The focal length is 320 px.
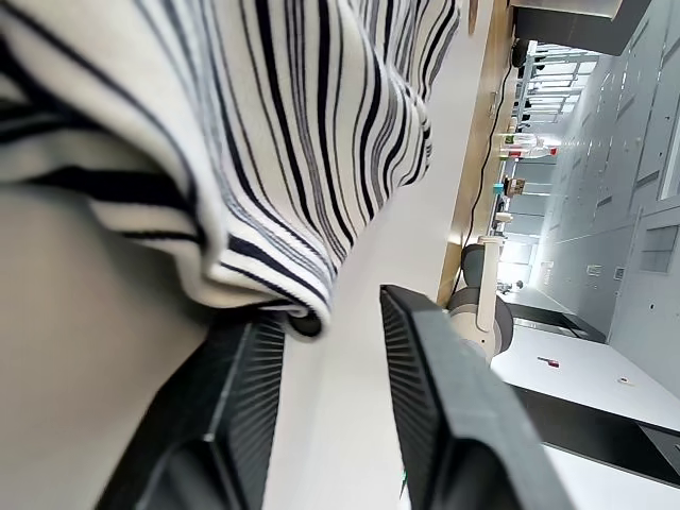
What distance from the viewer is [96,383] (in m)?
0.061

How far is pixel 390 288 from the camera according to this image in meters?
0.092

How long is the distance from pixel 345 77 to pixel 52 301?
8.1cm

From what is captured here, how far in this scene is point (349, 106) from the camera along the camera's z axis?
0.300 ft

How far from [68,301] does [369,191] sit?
9.2 cm

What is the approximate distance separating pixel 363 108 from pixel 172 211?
0.067 m

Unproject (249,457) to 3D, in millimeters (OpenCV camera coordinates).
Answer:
(-18, 37, 65)

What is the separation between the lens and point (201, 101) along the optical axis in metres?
0.058

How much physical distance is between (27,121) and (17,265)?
2.1cm

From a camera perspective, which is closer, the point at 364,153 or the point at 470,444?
the point at 470,444

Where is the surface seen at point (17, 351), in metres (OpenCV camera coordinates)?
(-0.049, 0.012, 0.049)

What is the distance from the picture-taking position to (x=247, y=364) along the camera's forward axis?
63 millimetres

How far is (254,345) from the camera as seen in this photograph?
0.218 ft

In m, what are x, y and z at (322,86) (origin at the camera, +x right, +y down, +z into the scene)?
(-0.004, -0.048, 0.082)

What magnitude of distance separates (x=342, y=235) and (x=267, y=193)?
4.0 cm

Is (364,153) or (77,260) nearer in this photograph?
(77,260)

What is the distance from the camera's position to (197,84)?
56mm

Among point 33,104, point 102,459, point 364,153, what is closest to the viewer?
point 33,104

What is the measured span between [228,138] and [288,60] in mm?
24

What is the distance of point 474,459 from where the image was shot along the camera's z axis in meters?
0.054

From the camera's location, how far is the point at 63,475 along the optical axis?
0.190 feet

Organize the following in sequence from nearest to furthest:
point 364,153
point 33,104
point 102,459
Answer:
point 33,104 < point 102,459 < point 364,153

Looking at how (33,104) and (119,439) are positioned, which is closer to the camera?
(33,104)
